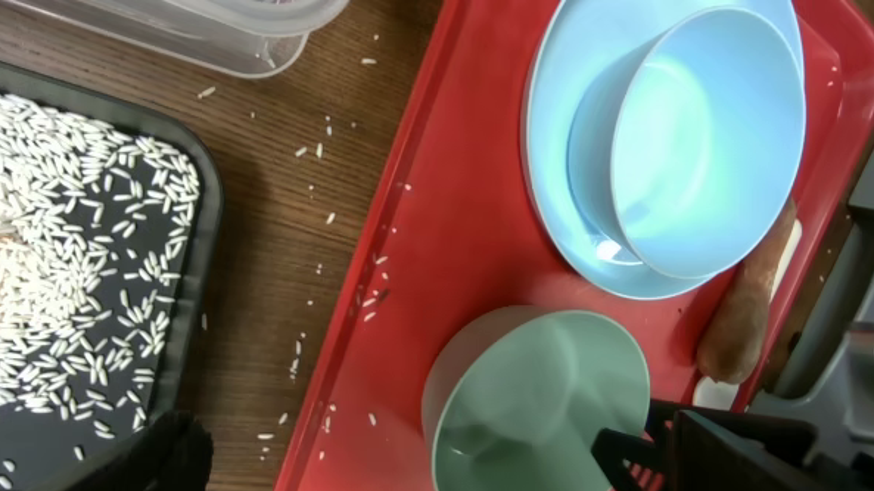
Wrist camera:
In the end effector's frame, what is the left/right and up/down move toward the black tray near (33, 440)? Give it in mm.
Go 159 mm left and 71 mm down.
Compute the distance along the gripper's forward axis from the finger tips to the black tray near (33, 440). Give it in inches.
2.6 in in the pointing direction.
